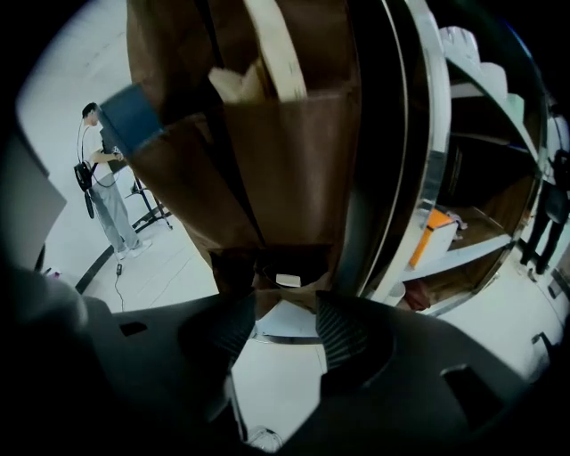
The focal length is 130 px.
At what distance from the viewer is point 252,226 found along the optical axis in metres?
0.165

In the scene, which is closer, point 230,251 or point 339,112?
point 339,112

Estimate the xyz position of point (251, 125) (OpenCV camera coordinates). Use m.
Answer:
(-0.020, -0.057, 0.064)

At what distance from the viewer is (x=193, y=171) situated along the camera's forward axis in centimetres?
9.5

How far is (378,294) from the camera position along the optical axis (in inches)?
5.96

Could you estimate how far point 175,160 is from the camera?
0.082 m

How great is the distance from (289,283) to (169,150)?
0.183 metres

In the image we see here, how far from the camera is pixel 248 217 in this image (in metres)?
0.153

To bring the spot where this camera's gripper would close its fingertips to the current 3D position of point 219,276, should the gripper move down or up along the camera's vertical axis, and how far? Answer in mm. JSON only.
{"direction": "down", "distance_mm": 31}

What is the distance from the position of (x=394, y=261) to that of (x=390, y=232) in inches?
1.28

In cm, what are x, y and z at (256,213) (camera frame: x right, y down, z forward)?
(-3.1, -1.4, 13.6)

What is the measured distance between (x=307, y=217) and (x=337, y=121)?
3.10 inches

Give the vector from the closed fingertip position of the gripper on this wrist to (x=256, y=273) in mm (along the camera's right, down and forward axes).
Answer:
(-40, 20, 91)

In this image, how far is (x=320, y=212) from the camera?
0.387ft

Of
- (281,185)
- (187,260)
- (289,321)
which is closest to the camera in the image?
(281,185)

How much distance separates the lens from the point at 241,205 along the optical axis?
5.40 inches

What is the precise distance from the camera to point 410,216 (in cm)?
9.0

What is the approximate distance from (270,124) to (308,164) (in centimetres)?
3.2

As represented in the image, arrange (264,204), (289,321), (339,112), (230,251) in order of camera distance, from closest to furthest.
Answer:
(339,112) → (264,204) → (230,251) → (289,321)

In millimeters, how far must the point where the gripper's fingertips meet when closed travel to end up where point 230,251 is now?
122

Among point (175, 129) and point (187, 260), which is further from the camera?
point (187, 260)

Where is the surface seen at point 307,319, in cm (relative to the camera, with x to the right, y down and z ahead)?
(7.0, 30.6, 39.0)

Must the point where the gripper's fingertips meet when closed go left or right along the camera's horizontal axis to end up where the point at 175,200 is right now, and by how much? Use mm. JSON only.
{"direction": "left", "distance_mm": 96}

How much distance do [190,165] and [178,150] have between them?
0.050ft

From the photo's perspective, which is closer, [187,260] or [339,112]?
[339,112]

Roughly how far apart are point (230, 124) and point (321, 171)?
0.216ft

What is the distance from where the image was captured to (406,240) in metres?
0.101
